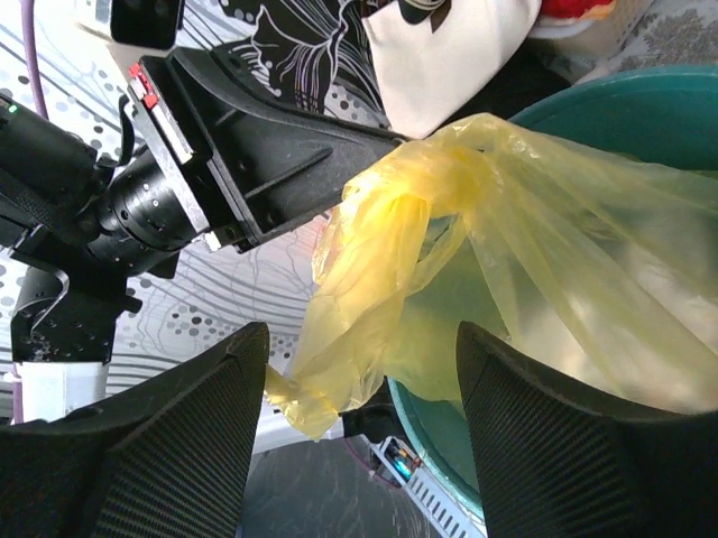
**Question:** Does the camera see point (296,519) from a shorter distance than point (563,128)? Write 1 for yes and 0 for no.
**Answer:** 0

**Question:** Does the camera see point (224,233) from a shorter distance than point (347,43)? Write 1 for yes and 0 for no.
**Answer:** 1

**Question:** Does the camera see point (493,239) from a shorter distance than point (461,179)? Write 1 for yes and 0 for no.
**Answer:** 0

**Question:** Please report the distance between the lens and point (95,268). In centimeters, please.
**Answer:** Around 26.8 cm.

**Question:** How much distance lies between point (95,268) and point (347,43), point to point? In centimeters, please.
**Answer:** Around 59.0 cm.

